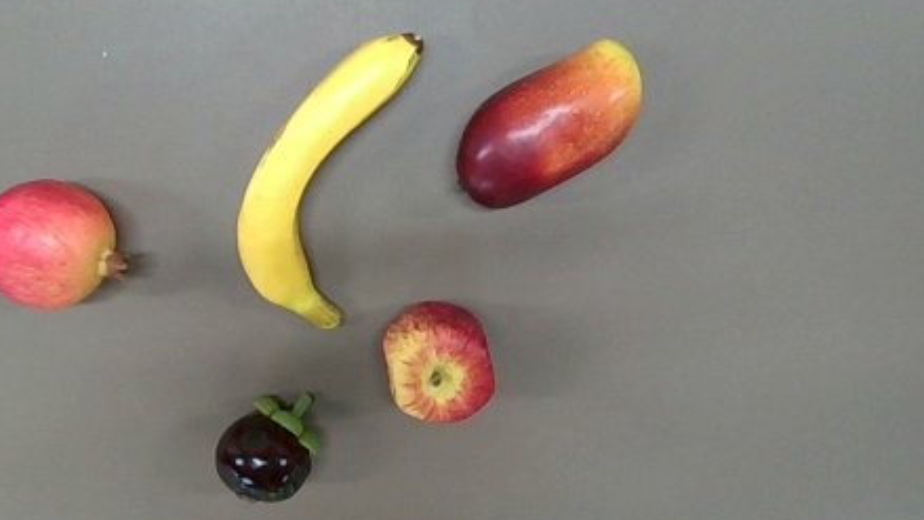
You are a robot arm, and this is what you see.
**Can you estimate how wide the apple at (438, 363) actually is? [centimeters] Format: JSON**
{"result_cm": 6.1}

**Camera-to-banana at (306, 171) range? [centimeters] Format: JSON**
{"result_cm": 48.1}

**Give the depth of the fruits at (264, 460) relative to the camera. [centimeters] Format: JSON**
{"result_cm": 50.9}

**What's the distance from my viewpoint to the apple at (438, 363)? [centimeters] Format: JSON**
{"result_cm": 47.8}

